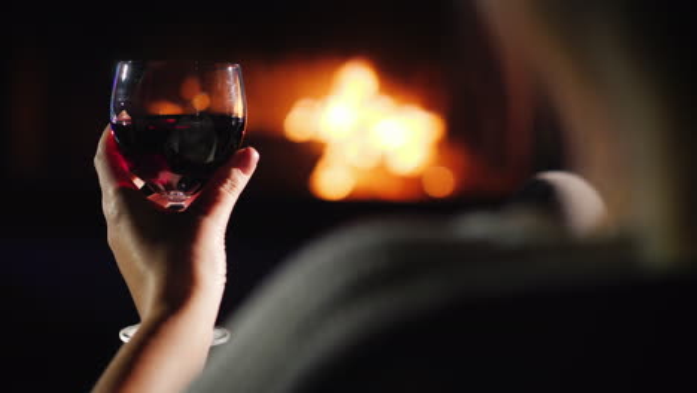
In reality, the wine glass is 3.1 inches wide.
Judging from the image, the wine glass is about 6.9 inches long.
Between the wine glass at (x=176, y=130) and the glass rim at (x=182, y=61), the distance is 1.7 inches.
